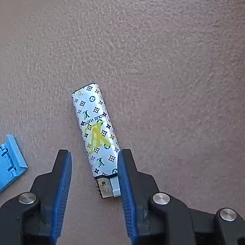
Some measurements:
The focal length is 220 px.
Please work out how wide the lighter at (96, 134) is.
Answer:
Approx. 0.022 metres.
What's the depth to the lighter at (96, 134)?
Answer:
Approx. 0.150 metres.
Sanity check: how long is the lighter at (96, 134) really?
Answer:
Approx. 0.082 metres.
